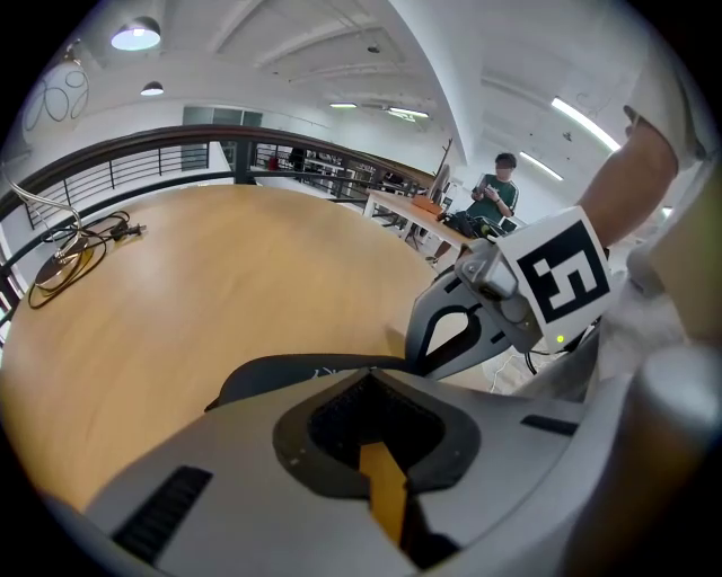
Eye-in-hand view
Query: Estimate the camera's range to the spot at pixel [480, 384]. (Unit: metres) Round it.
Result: about 0.22m
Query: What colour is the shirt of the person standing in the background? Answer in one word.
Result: Green
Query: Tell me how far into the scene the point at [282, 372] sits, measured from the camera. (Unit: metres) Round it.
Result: about 0.11m
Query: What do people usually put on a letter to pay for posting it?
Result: A postage stamp
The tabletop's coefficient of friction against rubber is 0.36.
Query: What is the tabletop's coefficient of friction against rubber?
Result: 0.36
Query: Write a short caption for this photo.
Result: A gripper-mounted camera looks across a round wooden table in a bright room with a railing.
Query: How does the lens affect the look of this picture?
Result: The wide fisheye lens bends straight lines and leaves the corners black.
